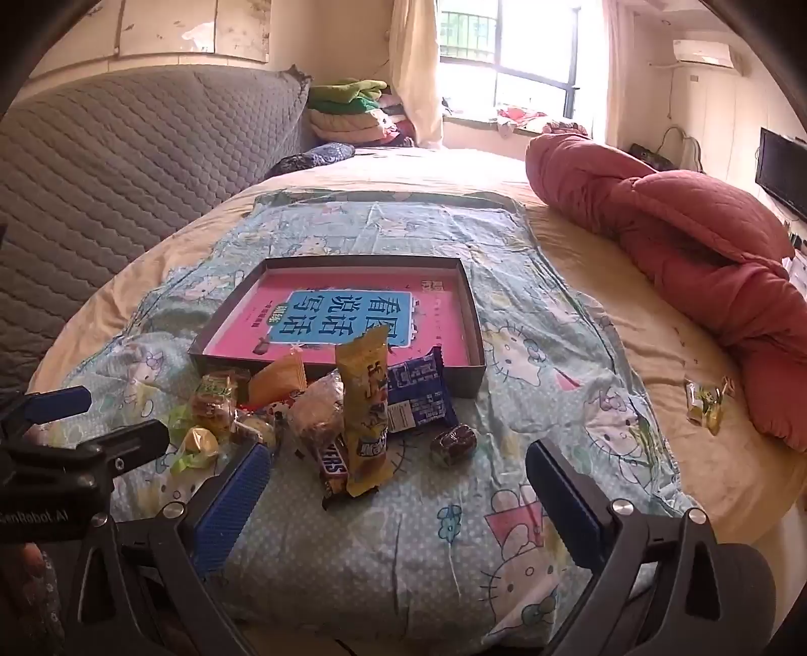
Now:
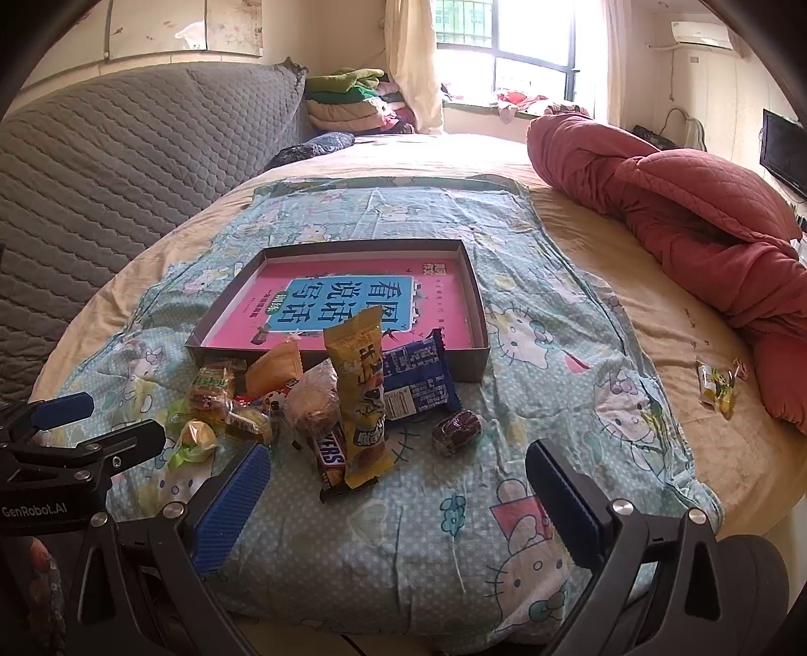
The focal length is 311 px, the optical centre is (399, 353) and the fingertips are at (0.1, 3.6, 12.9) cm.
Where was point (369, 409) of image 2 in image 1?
[373, 422]
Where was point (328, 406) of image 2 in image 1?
[332, 418]
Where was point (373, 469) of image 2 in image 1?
[374, 478]
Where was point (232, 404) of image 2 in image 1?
[236, 413]
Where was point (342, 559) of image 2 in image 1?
[343, 564]
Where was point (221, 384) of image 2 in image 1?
[224, 392]
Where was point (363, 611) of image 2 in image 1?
[362, 614]
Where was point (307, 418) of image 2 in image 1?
[312, 429]
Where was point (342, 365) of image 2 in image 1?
[350, 380]
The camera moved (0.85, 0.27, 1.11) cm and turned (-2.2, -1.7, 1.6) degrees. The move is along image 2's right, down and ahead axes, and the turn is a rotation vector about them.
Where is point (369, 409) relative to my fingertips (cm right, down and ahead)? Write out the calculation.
Same point in image 1: (373, 422)
Lens distortion: small
Corrected for the turn = (373, 422) rotated by (2.2, 1.7, -1.6) degrees = (384, 410)
Shift in x = 384 - 369 = 15 px
Pixels from centre = 384 - 399 = -15 px
Depth = (focal length · move right - pixels from centre · move ahead) / shift = (311 · 0.85 - (-15) · 1.11) / 15 = (264.35 - (-16.65)) / 15 = 281 / 15 = 18.7 cm
Right of the camera = (x - centre x) · depth / focal length = (369 - 399) · 18.7 / 311 = -1.8 cm
Down from the camera = (y - centre y) · depth / focal length = (409 - 353) · 18.7 / 311 = 3.4 cm
Offset = (right, down, depth) - fingertips = (-1.8, 3.4, 18.7) - (0.1, 3.6, 12.9) = (-1.9, -0.2, 5.8) cm
Between the fingers? no
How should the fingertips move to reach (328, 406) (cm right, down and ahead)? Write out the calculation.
Same point in image 1: (332, 418)
Lens distortion: small
Corrected for the turn = (332, 418) rotated by (2.2, 1.7, -1.6) degrees = (344, 407)
Shift in x = 344 - 328 = 16 px
Pixels from centre = 344 - 399 = -55 px
Depth = (focal length · move right - pixels from centre · move ahead) / shift = (311 · 0.85 - (-55) · 1.11) / 16 = (264.35 - (-61.05)) / 16 = 325.4 / 16 = 20.3 cm
Right of the camera ≈ -4.8 cm
Down from the camera ≈ 3.6 cm
Offset = (right, down, depth) - fingertips = (-4.8, 3.6, 20.3) - (0.1, 3.6, 12.9) = (-4.9, 0.0, 7.4) cm
Between the fingers? no
